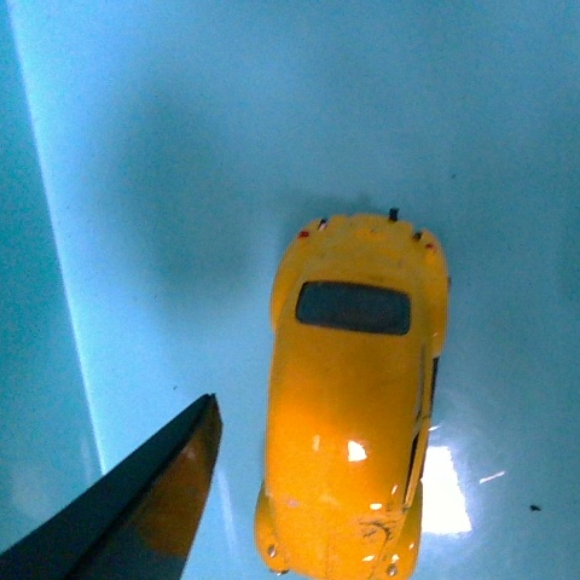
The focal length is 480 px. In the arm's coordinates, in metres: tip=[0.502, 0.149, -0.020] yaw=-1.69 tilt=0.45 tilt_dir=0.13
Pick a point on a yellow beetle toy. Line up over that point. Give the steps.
Yellow beetle toy: pixel (354, 387)
Going straight down, the gripper lands at: (401, 398)
Offset right in the image ≈ -0.010 m
Offset up in the image ≈ 0.004 m
Image right, in the arm's axes = (cos(yaw), sin(yaw)) = (cos(-1.69), sin(-1.69)) = (-0.119, -0.993)
Image up, in the arm's axes = (-sin(yaw), cos(yaw)) = (0.993, -0.119)
Move = offset right × image right + offset up × image up = -0.010 × (-0.119, -0.993) + 0.004 × (0.993, -0.119) = (0.005, 0.009) m
New position = tip + move = (0.502, 0.149) + (0.005, 0.009) = (0.507, 0.158) m
Length of the move = √(0.005² + 0.009²) = 0.010 m
Lined up already (within 0.02 m)? 0.010 < 0.02, so yes
